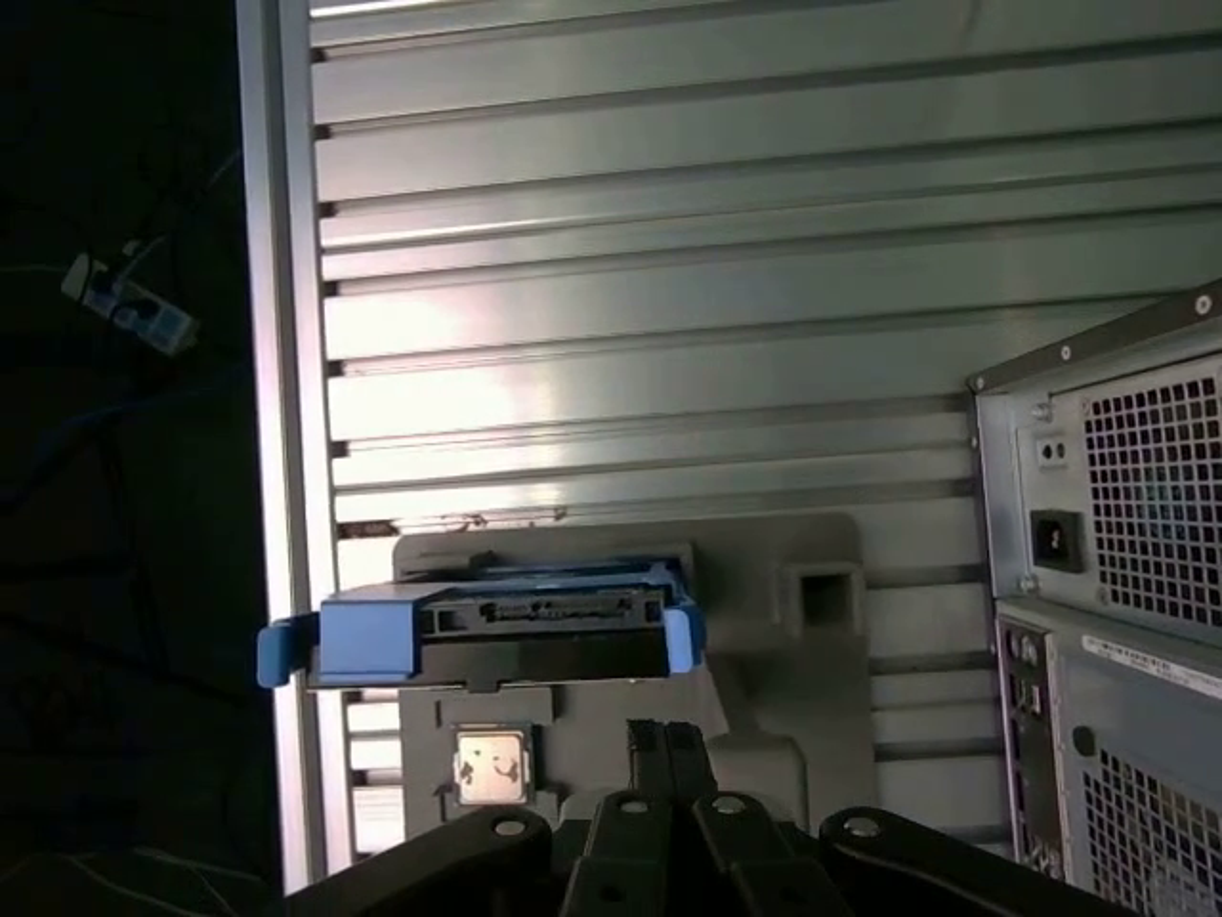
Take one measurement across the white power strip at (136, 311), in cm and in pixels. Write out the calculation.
True size ≈ 24.1 cm
Edge pixels: (69, 273), (192, 343)
Apparent size = √((192 - 69)² + (343 - 273)²) = 142 px
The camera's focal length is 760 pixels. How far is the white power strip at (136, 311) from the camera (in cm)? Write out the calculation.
Depth = focal length × true size / apparent size = 760 × 24.1 / 142 = 129.0 cm
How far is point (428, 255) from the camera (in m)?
0.369
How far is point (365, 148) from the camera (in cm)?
37.2
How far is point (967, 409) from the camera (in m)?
0.349
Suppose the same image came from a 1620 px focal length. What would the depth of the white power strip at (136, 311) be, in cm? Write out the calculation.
Depth = focal length × true size / apparent size = 1620 × 24.1 / 142 = 274.9 cm
